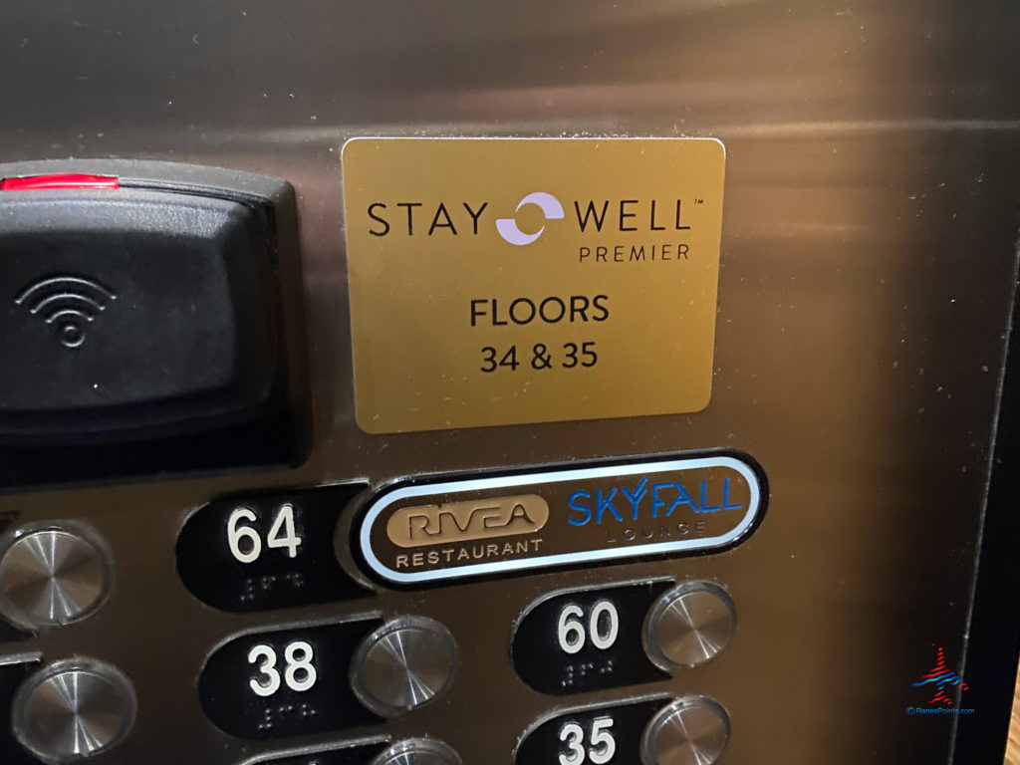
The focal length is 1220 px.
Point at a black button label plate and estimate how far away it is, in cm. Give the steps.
Location: (267, 551)
Edges: (177, 563), (333, 541)
Apparent size = sqrt((333 - 177)^2 + (563 - 541)^2) = 158 px
Real size ≈ 4.4 cm
Distance = focal length * real size / apparent size = 1220 * 4.4 / 158 = 34.0 cm
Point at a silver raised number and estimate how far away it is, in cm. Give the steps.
Location: (252, 540)
Edges: (226, 538), (296, 530)
Apparent size = sqrt((296 - 226)^2 + (538 - 530)^2) = 70 px
Real size ≈ 2.0 cm
Distance = focal length * real size / apparent size = 1220 * 2.0 / 70 = 34.9 cm
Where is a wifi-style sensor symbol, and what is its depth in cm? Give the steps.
Location: (67, 304)
Edges: (14, 299), (105, 308)
Apparent size = sqrt((105 - 14)^2 + (308 - 299)^2) = 91 px
Real size ≈ 2.2 cm
Distance = focal length * real size / apparent size = 1220 * 2.2 / 91 = 29.5 cm
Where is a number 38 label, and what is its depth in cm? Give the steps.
Location: (286, 682)
Edges: (200, 696), (349, 668)
Apparent size = sqrt((349 - 200)^2 + (696 - 668)^2) = 152 px
Real size ≈ 4.4 cm
Distance = focal length * real size / apparent size = 1220 * 4.4 / 152 = 35.3 cm
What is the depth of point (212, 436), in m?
0.327
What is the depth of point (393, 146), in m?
0.326
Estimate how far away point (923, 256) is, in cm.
36.8
